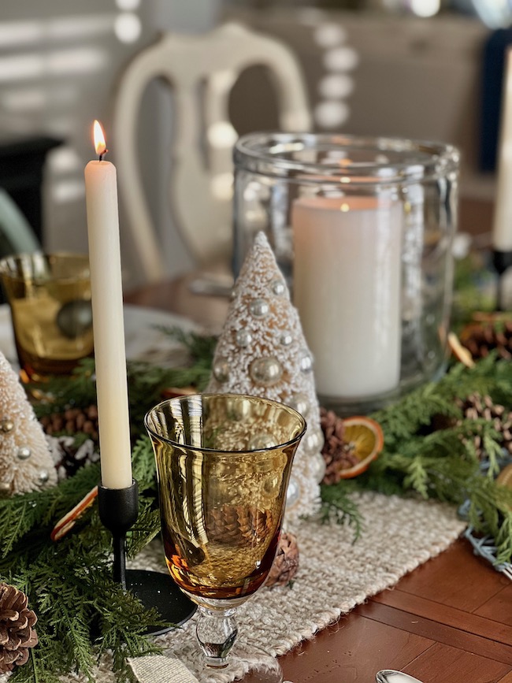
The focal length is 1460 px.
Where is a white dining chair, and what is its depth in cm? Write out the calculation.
Location: (197, 134)
Endpoints: (147, 280), (235, 23)
Apparent span = sqrt((235 - 147)**2 + (280 - 23)**2) = 272 px
Physical span ~ 44.1 cm
Distance from the camera = focal length * physical span / apparent span = 1460 * 44.1 / 272 = 236.7 cm
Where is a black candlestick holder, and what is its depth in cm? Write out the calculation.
Location: (139, 580)
Endpoints: (101, 485), (172, 627)
Apparent span = sqrt((172 - 101)**2 + (627 - 485)**2) = 159 px
Physical span ~ 11.0 cm
Distance from the camera = focal length * physical span / apparent span = 1460 * 11.0 / 159 = 101.0 cm
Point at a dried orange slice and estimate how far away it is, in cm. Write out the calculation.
Location: (361, 443)
Endpoints: (356, 476), (365, 417)
Apparent span = sqrt((365 - 356)**2 + (476 - 417)**2) = 60 px
Physical span ~ 5.1 cm
Distance from the camera = focal length * physical span / apparent span = 1460 * 5.1 / 60 = 124.1 cm
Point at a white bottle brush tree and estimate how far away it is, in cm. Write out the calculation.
Location: (273, 365)
Endpoints: (257, 235), (311, 514)
Apparent span = sqrt((311 - 257)**2 + (514 - 235)**2) = 284 px
Physical span ~ 22.3 cm
Distance from the camera = focal length * physical span / apparent span = 1460 * 22.3 / 284 = 114.6 cm
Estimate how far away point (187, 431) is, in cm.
102.9
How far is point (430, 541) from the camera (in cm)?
115.6
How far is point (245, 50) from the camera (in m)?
2.374
